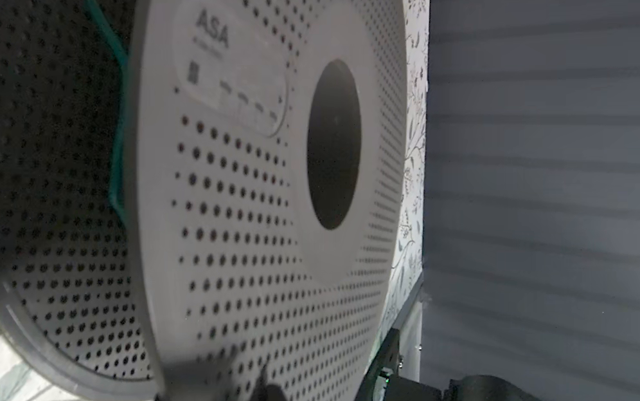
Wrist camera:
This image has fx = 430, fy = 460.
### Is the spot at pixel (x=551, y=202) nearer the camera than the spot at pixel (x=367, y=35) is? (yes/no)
No.

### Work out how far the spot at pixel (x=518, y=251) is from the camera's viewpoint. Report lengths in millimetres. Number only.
735

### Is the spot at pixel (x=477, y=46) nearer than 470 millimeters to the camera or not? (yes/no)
No.

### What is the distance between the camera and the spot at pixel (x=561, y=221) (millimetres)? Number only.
704

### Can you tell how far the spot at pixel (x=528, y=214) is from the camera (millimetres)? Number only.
717

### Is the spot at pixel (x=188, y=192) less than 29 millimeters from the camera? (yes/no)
No.

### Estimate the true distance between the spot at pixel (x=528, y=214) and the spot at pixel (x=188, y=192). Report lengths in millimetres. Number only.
715

